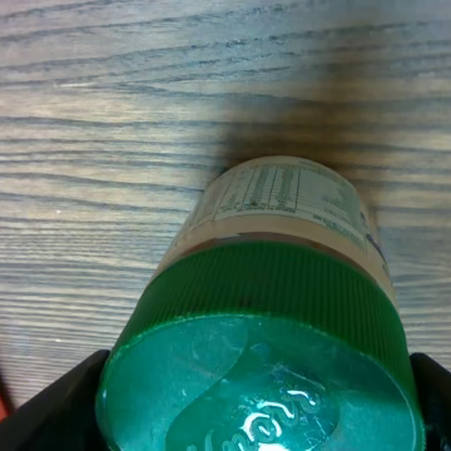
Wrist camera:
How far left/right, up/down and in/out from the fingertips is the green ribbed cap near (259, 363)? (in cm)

left: 0.1 / up: 2.0 / back: 1.8

